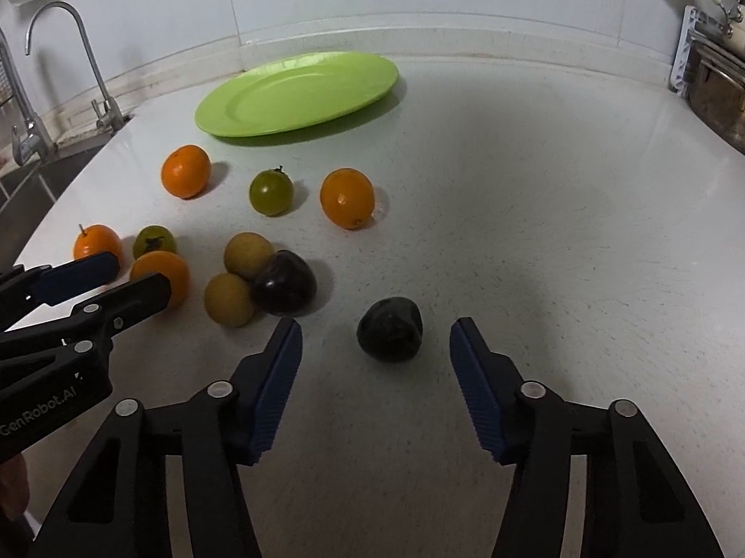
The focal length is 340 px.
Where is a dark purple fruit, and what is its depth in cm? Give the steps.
Pixel: (390, 327)
Edges: (358, 329), (422, 329)
Size in pixels = 422 - 358 = 64 px
True size ~ 2.5 cm
Depth = focal length * true size / size in pixels = 340 * 2.5 / 64 = 13.3 cm
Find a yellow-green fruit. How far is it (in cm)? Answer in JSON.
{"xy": [227, 293], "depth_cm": 14.1}
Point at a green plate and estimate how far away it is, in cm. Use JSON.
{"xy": [296, 91], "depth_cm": 34.0}
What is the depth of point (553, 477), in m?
0.04
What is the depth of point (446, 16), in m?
0.38
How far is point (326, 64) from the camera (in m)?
0.38
